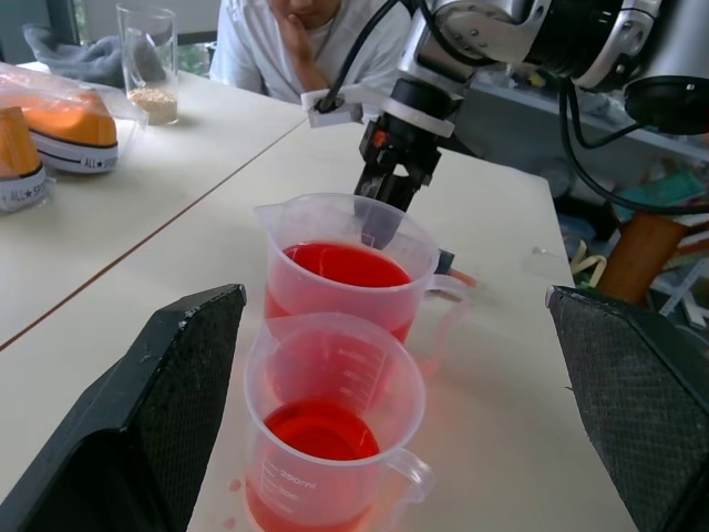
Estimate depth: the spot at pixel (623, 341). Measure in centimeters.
Approximately 7.1 centimeters.
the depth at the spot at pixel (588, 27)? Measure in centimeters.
I'd estimate 25.2 centimeters.
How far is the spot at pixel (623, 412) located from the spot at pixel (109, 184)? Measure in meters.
I'd say 0.444 meters.
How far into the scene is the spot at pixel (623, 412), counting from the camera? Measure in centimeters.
That's 7.1 centimeters.
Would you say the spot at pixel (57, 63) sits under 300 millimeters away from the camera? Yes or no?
no
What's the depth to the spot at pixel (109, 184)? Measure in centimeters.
Estimated at 40.4 centimeters.
